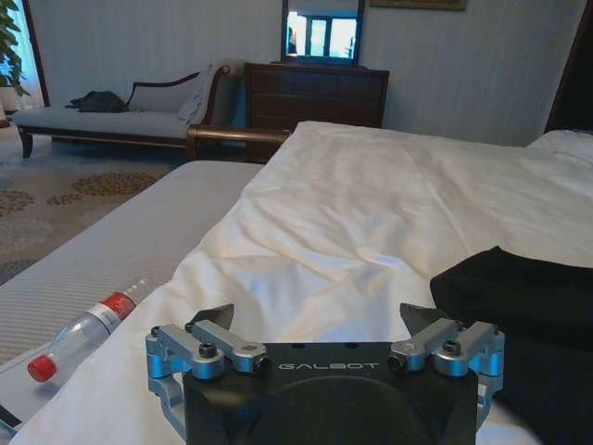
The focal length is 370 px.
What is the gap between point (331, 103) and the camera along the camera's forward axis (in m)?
2.946

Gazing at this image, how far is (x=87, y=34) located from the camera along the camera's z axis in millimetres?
3288

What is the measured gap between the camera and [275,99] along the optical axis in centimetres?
297.4

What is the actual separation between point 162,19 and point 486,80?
291.0cm

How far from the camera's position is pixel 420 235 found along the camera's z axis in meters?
0.601

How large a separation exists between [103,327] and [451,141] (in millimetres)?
1422

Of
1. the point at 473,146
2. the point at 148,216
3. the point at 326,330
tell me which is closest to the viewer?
the point at 326,330

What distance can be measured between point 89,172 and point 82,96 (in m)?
1.189

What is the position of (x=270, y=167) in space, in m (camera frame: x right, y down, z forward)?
(-0.078, -0.172, 1.047)

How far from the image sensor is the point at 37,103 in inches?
167.27

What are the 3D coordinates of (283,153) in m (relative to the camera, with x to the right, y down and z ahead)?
(-0.046, -0.238, 1.176)

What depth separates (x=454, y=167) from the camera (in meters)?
1.046

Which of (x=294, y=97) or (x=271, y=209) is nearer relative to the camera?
(x=271, y=209)

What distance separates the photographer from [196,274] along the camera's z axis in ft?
1.463

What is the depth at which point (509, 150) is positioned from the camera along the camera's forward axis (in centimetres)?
146.6

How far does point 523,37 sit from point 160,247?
350.4 centimetres

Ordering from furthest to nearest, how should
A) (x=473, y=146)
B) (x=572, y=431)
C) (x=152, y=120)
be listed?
(x=152, y=120) → (x=473, y=146) → (x=572, y=431)

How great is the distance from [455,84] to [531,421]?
3.502 metres

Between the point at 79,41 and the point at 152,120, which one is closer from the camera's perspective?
the point at 152,120

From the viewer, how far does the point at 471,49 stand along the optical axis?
122.52 inches

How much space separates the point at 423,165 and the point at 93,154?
3.193 m

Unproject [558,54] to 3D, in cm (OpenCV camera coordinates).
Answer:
(220.8, -146.7, 306.6)

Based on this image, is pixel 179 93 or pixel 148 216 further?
pixel 179 93
